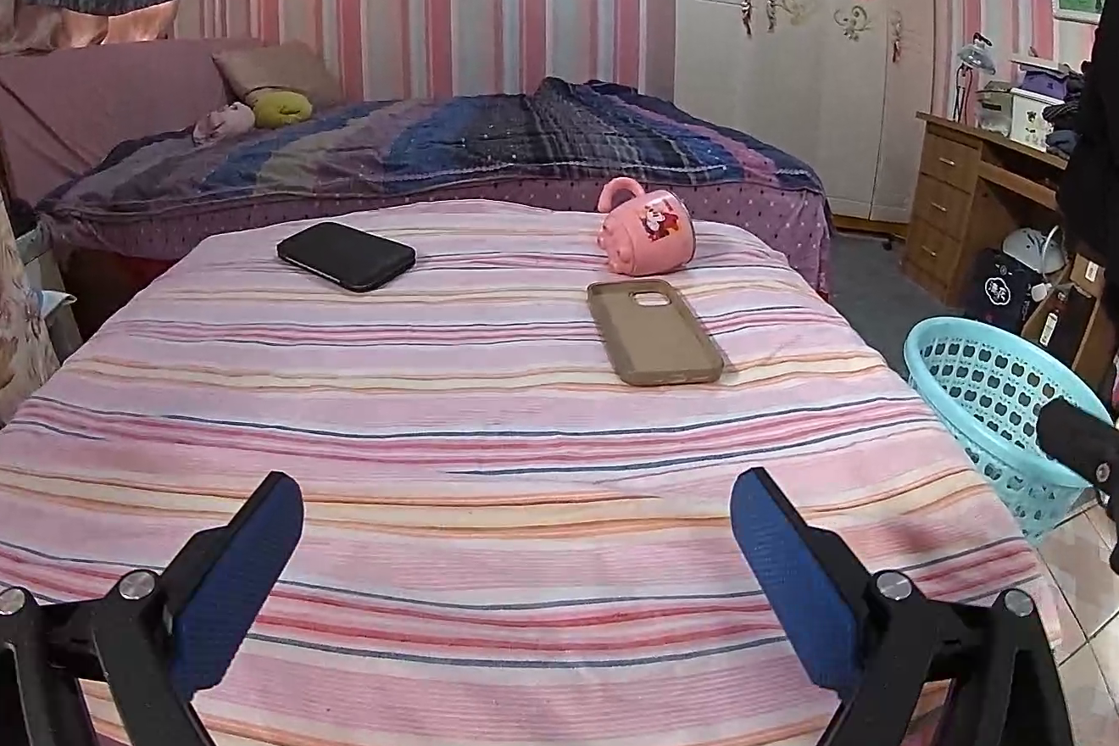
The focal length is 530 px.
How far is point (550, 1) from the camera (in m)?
2.50
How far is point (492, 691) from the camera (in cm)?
16.1
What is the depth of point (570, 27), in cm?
256.5
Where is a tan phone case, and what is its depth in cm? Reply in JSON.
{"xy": [657, 343], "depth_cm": 37.8}
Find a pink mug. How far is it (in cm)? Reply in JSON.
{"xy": [648, 232], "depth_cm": 46.0}
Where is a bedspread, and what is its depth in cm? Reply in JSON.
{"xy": [515, 630], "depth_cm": 18.6}
